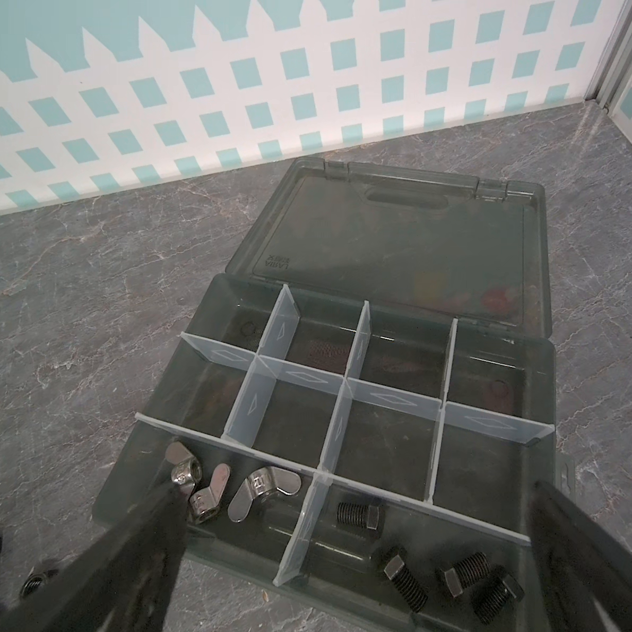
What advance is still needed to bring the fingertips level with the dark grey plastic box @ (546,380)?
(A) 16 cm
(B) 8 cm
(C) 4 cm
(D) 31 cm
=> A
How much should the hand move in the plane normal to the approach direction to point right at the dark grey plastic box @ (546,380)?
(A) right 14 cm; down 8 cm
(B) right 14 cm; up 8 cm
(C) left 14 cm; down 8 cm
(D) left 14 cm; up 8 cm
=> A
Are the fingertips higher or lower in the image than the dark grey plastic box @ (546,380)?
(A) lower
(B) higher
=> A
